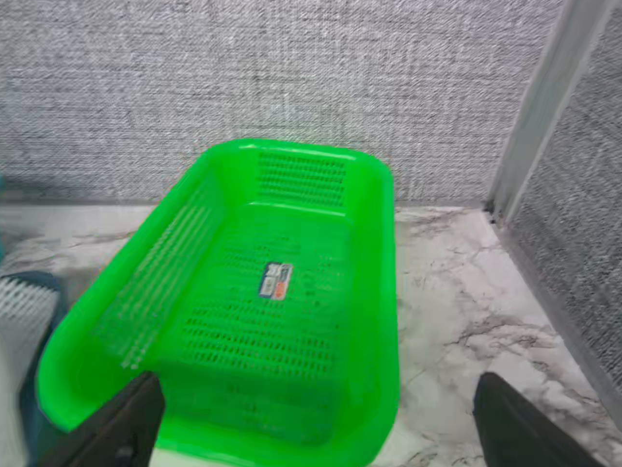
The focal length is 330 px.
depth from camera for the spot at pixel (252, 224)
In centimeters, please. Format: JSON
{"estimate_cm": 48.9}
I'd like to know which is nearer the camera: the spot at pixel (285, 96) or the spot at pixel (377, 306). Format: JSON
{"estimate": "spot at pixel (377, 306)"}
Is distance camera to the green basket seen at (374, 304) smaller than 20 cm? Format: JSON
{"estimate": false}
distance camera the spot at pixel (263, 391)
In centimeters, please. Format: JSON
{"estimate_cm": 32.8}
Is the spot at pixel (442, 44) farther from the camera than the spot at pixel (452, 426), or is it the other way around? Format: JSON
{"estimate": "spot at pixel (442, 44)"}
How far from the camera would you say the spot at pixel (120, 17) is? In centimeters, please. Format: JSON
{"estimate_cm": 39.2}
